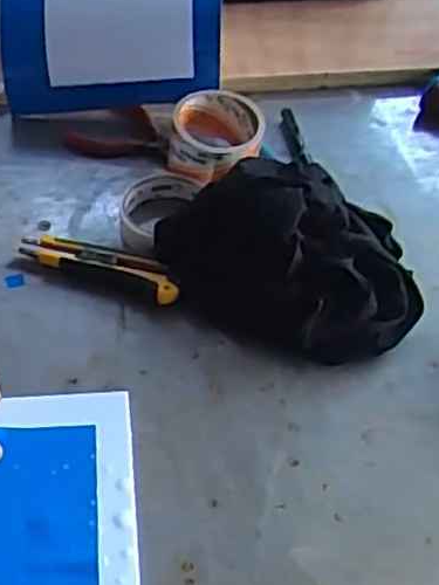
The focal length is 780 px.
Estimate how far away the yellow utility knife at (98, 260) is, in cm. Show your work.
Opposite edges: (23, 238), (180, 291)
Physical size across the line of sight ≈ 14.4 cm
Size in pixels = √((180 − 23)² + (291 − 238)²) = 166 px
Depth = focal length × physical size / size in pixels = 780 × 14.4 / 166 = 67.7 cm
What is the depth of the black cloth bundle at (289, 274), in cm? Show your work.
Opposite edges: (200, 190), (396, 345)
Physical size across the line of sight ≈ 20.7 cm
Size in pixels = √((396 − 200)² + (345 − 190)²) = 250 px
Depth = focal length × physical size / size in pixels = 780 × 20.7 / 250 = 64.6 cm
